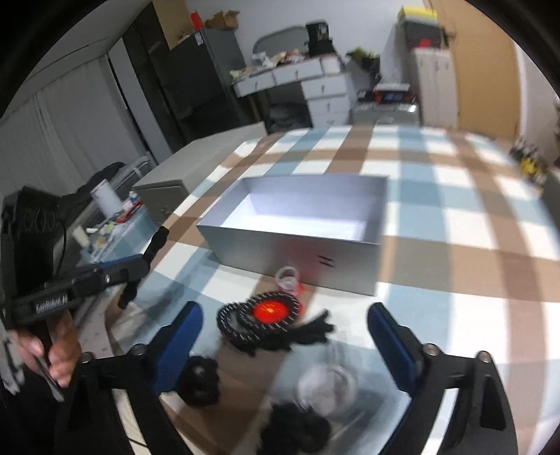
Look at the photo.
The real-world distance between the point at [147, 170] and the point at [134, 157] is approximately 178.8 cm.
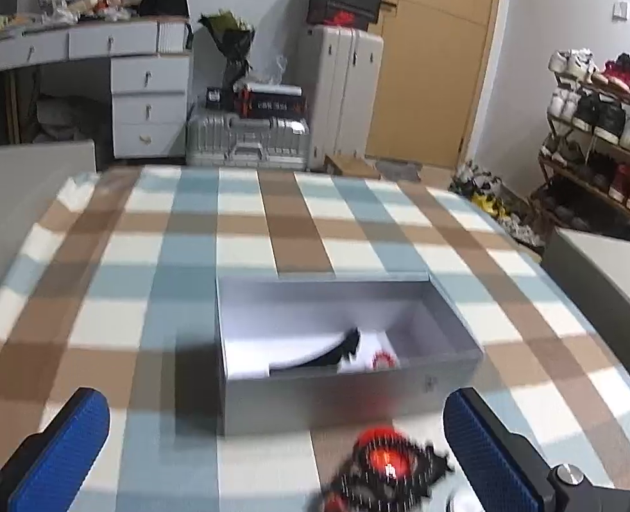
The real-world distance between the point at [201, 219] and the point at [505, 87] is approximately 236.3 cm.
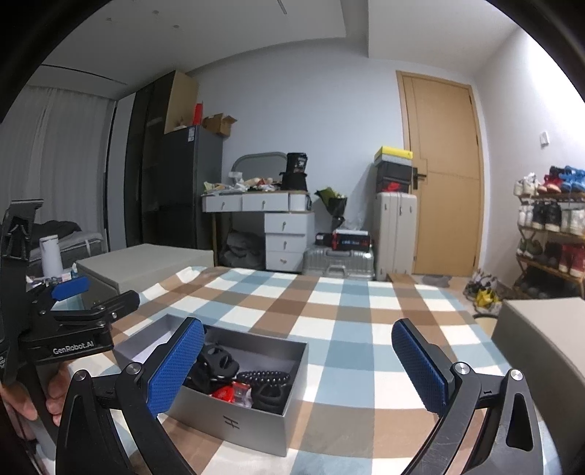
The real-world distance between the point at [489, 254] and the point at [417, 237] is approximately 84.7 cm.
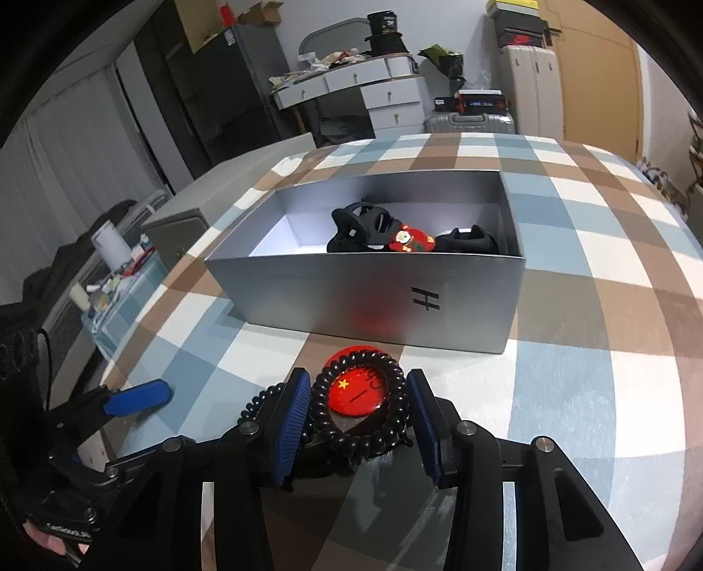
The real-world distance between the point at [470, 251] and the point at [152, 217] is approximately 77.6 cm.
